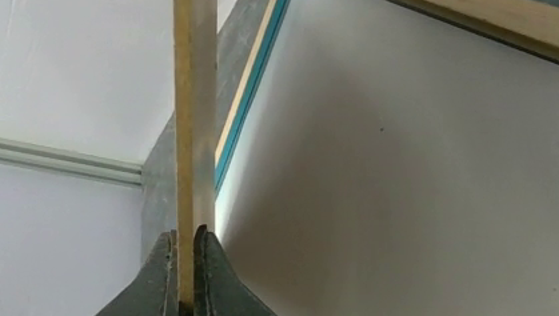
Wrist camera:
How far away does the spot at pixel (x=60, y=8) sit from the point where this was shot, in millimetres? Roughly 670 millimetres.
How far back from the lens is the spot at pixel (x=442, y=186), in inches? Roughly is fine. Roughly 13 inches from the viewpoint.
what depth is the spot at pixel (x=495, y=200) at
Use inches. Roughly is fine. That's 11 inches.
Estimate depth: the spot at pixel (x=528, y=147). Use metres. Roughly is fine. Roughly 0.28 metres.
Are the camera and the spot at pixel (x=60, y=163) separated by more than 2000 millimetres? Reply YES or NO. NO
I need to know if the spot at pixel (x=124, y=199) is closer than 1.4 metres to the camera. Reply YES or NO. YES
